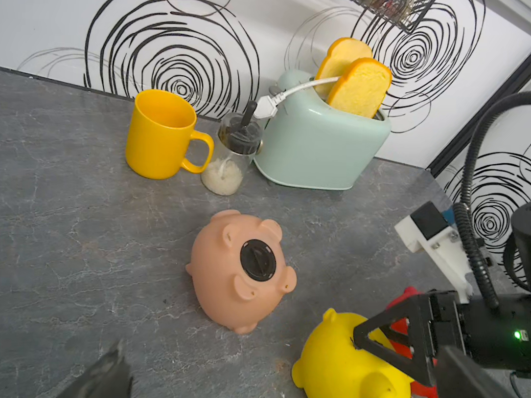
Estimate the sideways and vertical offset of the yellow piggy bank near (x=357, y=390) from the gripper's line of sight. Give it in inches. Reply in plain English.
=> The lateral and vertical move bringing the gripper in line with the yellow piggy bank near (x=357, y=390) is 2.8 inches right and 8.8 inches down.
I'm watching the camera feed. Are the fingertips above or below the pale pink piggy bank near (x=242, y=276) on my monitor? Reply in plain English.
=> The fingertips appear below the pale pink piggy bank near (x=242, y=276) in the picture.
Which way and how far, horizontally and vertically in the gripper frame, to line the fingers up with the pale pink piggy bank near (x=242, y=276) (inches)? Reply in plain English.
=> The in-plane displacement from the gripper axis to the pale pink piggy bank near (x=242, y=276) amounts to 1.5 inches left and 5.6 inches down.
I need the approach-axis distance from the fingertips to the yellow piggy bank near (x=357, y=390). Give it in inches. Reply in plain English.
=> Only counting the approach direction, the yellow piggy bank near (x=357, y=390) is forward of the fingertip plane by 5.1 inches.
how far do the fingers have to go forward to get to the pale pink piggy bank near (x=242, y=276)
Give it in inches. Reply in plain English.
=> The forward offset of the pale pink piggy bank near (x=242, y=276) from the gripper's fingertips along the gripper's pointing direction is 7.3 inches.
